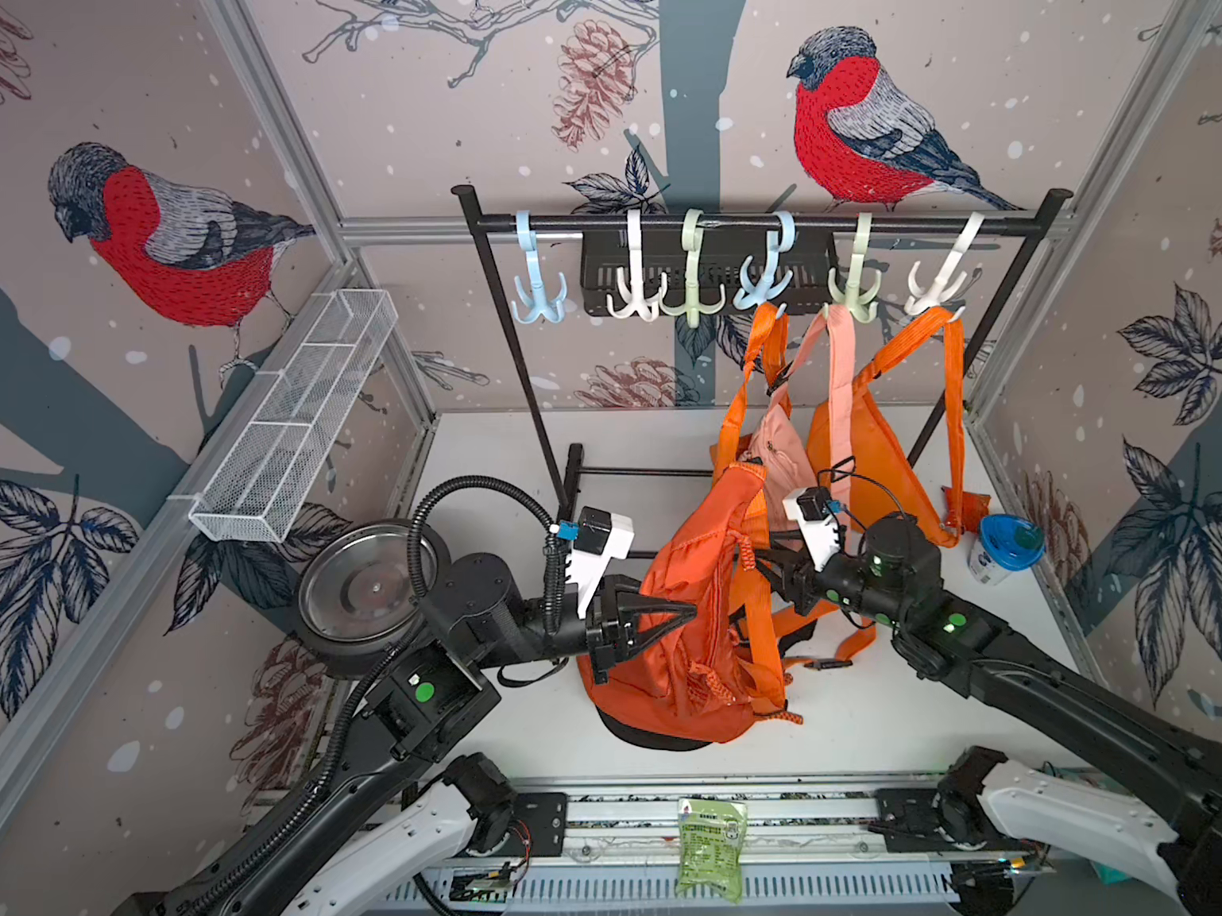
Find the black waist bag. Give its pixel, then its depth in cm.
(648, 738), 79.9 cm
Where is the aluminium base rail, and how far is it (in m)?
(784, 848), 0.732 m
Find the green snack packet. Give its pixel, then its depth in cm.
(713, 836), 72.6 cm
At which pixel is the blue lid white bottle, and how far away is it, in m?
(1007, 543), 0.912 m
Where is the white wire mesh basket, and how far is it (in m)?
(290, 408), 0.798 m
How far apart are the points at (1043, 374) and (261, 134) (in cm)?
130.9
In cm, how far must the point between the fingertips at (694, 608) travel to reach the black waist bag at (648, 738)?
35.1
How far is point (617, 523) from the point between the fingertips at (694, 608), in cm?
12.1
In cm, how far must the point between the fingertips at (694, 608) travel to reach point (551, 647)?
13.6
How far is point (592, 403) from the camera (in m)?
1.266
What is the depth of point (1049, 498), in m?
1.029
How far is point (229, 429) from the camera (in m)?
0.713
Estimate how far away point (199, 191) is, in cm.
70.6
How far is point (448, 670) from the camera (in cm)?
49.6
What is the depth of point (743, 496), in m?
0.540
